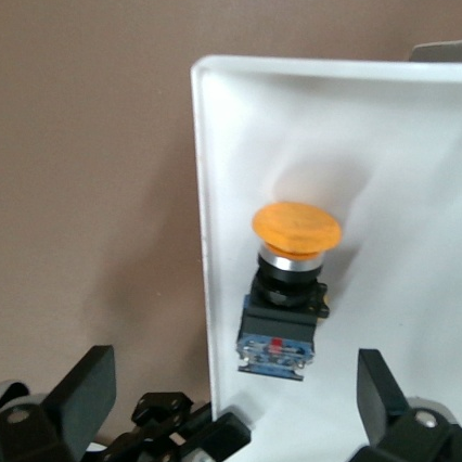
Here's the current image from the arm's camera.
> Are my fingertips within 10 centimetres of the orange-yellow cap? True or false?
true
